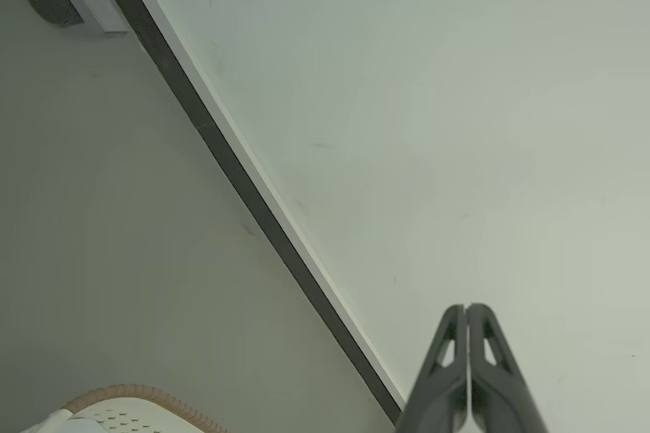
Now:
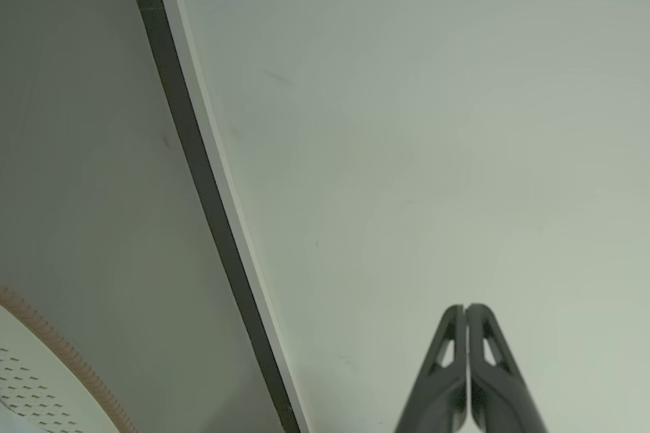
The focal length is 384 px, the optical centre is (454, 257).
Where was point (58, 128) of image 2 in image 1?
[163, 247]
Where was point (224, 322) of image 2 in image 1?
[339, 371]
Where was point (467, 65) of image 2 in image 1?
[477, 68]
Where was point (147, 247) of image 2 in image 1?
[258, 323]
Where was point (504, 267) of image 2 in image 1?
[579, 249]
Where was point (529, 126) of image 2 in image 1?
[557, 102]
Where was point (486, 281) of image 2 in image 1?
[565, 268]
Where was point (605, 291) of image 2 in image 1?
out of view
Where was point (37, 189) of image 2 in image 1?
[161, 301]
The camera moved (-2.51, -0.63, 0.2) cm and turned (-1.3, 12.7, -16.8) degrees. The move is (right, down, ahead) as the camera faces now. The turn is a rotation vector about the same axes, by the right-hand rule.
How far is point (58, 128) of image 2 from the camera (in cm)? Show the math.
Match in image 1: (163, 247)
Lens distortion: too large to triangulate
Depth ≈ 40.3 cm
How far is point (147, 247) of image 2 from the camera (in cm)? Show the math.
Match in image 1: (258, 323)
Lens distortion: too large to triangulate
Depth ≈ 53.1 cm
